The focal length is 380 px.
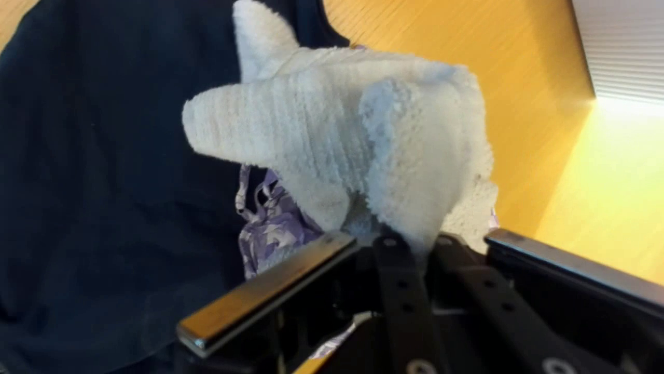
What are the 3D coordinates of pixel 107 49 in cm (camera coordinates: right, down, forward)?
(-16.5, -10.1, 27.8)

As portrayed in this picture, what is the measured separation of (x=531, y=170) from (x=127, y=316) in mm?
406

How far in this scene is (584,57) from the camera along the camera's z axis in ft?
1.249

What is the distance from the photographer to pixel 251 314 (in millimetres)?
92

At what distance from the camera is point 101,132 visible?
0.944ft

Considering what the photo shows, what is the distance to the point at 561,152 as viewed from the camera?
1.341ft

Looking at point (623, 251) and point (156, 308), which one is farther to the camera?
point (623, 251)

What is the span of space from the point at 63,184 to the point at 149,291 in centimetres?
10.3

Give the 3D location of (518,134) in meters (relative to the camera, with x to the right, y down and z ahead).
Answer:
(0.188, -0.055, 0.387)

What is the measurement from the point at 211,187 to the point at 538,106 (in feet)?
1.068

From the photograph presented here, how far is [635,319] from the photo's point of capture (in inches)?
3.72

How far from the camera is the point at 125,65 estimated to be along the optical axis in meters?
0.283

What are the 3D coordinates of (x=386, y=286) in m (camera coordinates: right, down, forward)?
(0.013, 0.025, 0.096)

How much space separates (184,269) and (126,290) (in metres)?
0.048

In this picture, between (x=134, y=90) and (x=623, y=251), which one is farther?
(x=623, y=251)

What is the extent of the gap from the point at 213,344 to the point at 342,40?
280 mm

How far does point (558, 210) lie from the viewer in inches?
17.00

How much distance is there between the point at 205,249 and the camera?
1.014 ft

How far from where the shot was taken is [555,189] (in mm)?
422

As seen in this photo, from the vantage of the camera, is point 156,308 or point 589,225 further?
point 589,225

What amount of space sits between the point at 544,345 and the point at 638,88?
38.6 cm
